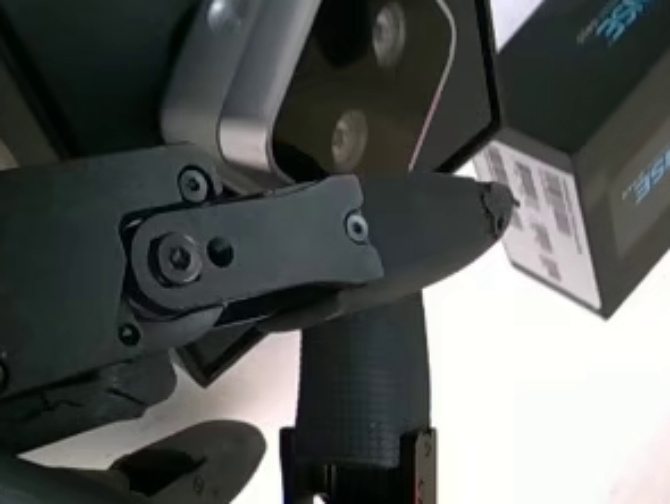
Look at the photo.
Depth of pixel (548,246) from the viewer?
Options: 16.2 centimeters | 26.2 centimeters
26.2 centimeters
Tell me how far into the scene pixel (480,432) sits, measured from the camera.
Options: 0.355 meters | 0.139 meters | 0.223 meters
0.355 meters
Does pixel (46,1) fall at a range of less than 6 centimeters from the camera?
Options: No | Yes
No
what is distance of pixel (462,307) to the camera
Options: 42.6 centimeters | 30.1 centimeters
30.1 centimeters
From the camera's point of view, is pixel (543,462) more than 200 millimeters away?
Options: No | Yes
Yes
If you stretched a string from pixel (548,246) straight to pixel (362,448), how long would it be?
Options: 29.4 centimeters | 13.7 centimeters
13.7 centimeters
